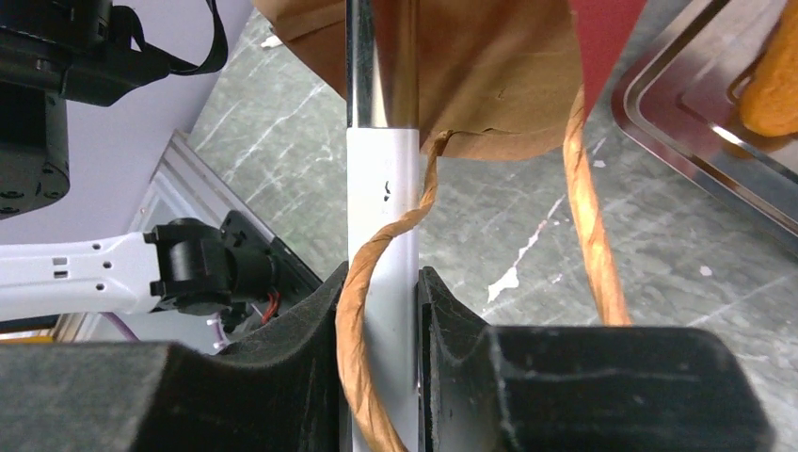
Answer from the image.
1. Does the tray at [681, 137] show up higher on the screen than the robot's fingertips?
Yes.
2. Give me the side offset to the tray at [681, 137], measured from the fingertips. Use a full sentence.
To be in line with the tray at [681, 137], the fingertips should slide 0.219 metres to the right.
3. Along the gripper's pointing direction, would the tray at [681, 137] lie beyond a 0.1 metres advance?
Yes.
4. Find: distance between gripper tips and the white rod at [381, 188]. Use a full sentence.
The Euclidean distance from the gripper fingertips to the white rod at [381, 188] is 0.044 metres.
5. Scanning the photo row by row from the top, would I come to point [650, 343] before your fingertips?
No.
